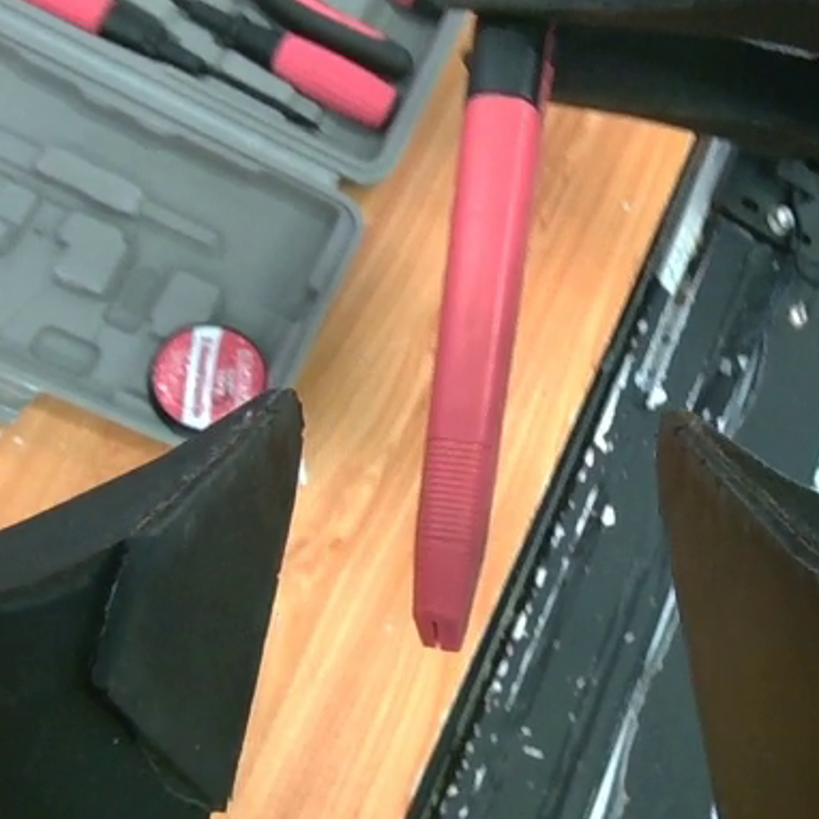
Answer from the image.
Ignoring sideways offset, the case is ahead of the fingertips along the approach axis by 6.2 in.
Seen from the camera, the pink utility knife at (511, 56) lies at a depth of 6.4 in.
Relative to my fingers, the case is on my left.
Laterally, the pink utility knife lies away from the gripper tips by 0.2 in right.
